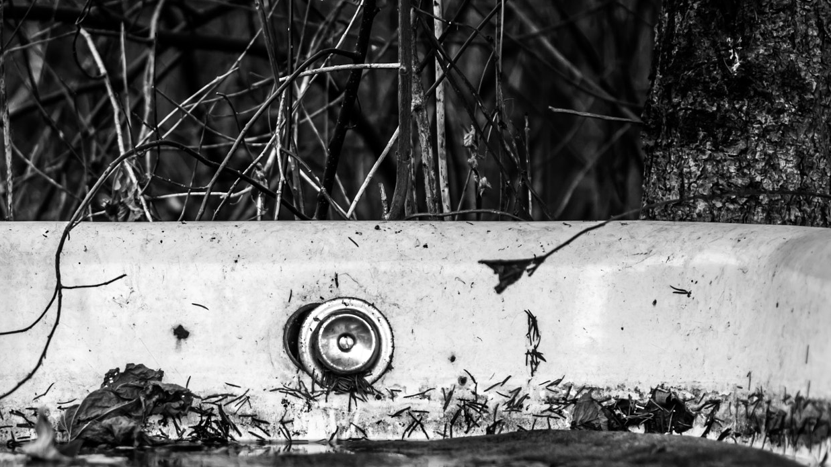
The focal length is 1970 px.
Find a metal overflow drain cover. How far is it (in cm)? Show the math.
Position in the image: (340, 341)
Endpoints: (286, 334), (392, 348)
Size in pixels = sqrt((392 - 286)**2 + (348 - 334)**2) = 107 px
Real size ~ 7.0 cm
Depth = focal length * real size / size in pixels = 1970 * 7.0 / 107 = 128.9 cm
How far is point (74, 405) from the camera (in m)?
1.273
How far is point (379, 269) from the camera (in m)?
1.292
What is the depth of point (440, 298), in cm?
129.4
